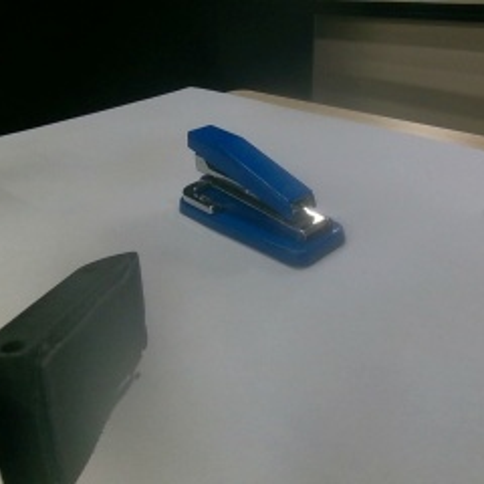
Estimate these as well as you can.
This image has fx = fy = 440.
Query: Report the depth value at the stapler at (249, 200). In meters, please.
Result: 0.304 meters
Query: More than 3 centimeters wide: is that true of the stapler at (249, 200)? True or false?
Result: True
